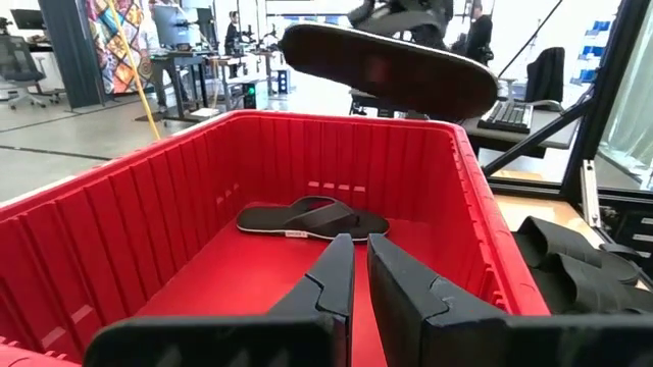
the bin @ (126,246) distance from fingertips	0.40m
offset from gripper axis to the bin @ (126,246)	left by 0.26m, then down by 0.15m
